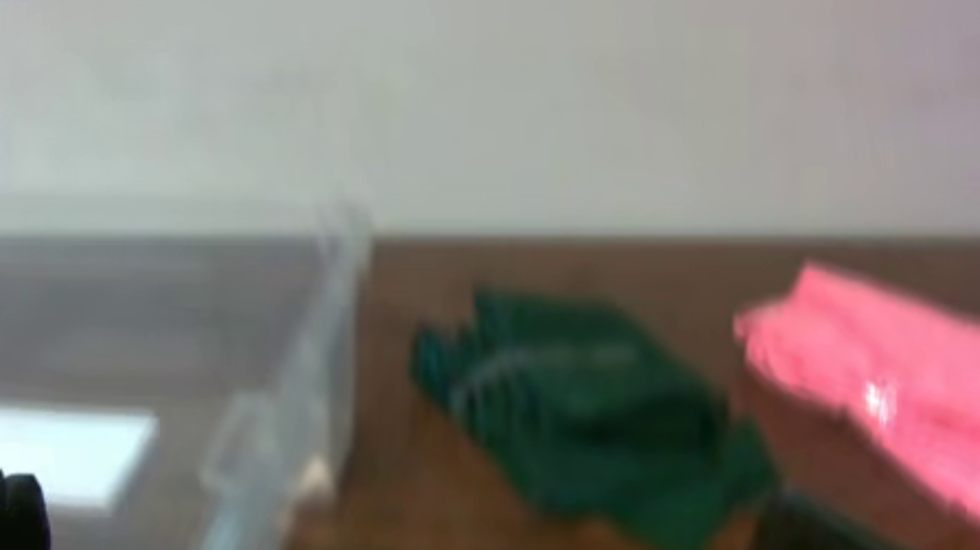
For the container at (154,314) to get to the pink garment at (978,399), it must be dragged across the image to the right.
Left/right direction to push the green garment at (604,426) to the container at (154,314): left.
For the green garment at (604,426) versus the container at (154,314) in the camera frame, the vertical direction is down.
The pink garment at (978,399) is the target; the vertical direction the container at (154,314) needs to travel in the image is down.
